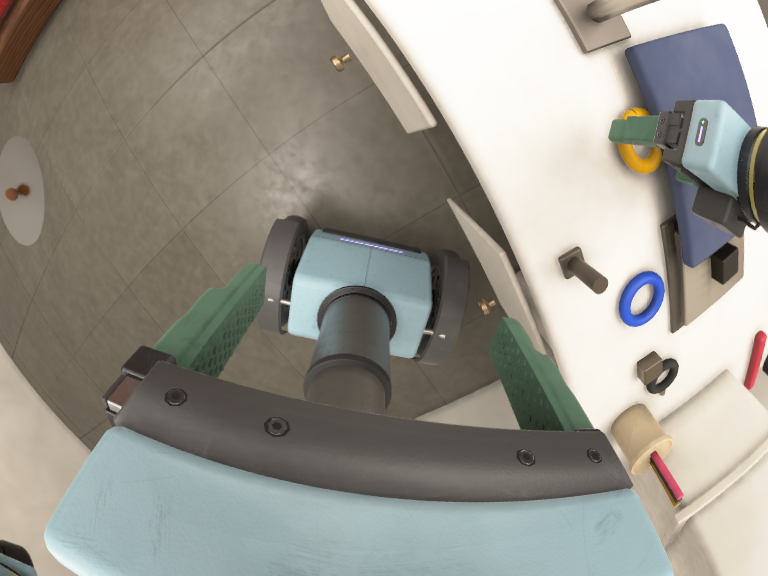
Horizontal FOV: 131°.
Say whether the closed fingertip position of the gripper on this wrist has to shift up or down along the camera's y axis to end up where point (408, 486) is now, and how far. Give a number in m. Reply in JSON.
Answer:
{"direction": "down", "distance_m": 0.023}

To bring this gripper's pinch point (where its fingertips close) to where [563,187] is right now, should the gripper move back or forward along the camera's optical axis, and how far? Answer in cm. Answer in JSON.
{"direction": "forward", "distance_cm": 12.9}

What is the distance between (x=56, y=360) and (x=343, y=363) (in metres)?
2.289

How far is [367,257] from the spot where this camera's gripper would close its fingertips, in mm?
729

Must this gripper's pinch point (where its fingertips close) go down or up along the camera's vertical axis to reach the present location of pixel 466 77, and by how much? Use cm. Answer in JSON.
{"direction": "up", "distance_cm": 19.1}

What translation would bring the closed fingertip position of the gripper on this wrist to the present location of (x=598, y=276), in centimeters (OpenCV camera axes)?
(19.2, -2.1, 10.5)

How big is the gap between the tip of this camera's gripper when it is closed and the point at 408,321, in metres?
0.673

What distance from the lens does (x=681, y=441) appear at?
38.2cm

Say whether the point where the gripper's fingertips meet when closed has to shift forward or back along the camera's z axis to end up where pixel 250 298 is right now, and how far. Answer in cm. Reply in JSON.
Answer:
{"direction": "back", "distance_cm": 2.6}

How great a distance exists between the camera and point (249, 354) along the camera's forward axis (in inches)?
52.03

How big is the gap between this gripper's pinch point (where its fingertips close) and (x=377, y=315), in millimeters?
578

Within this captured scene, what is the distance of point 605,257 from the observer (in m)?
0.311

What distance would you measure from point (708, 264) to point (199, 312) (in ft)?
1.694

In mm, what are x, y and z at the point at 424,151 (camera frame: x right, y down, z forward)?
(127, -428, 987)

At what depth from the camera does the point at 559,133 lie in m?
0.259

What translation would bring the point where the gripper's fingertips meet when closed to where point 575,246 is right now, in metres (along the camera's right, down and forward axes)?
(0.198, -0.054, 0.154)

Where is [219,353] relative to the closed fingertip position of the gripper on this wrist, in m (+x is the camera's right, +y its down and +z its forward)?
(-0.054, 0.011, -0.052)

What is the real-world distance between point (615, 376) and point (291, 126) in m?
1.053

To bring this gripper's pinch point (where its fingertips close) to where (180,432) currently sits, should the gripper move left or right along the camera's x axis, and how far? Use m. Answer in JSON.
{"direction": "left", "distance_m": 0.035}

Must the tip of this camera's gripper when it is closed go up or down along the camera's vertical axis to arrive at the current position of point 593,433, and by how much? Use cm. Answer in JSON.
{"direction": "down", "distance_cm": 2.7}
